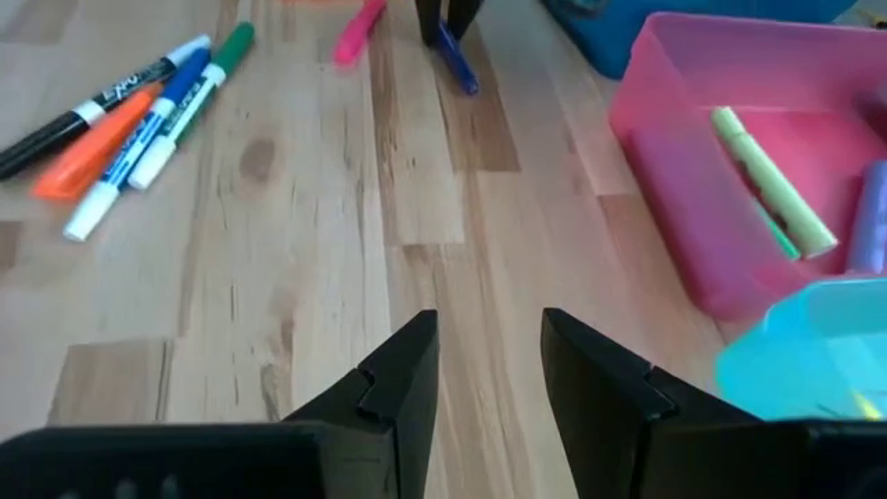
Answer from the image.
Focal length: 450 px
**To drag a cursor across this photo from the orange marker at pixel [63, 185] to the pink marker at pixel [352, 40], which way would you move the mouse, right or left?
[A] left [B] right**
[B] right

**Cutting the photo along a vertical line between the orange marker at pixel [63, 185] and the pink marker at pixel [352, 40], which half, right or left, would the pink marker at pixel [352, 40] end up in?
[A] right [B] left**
[A] right

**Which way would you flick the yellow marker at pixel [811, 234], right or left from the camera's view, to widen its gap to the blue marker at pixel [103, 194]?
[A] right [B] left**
[A] right

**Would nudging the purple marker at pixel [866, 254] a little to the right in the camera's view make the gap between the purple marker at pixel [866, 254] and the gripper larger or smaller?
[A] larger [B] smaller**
[A] larger

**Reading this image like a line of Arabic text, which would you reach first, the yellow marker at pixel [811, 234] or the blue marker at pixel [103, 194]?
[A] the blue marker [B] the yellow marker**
[B] the yellow marker

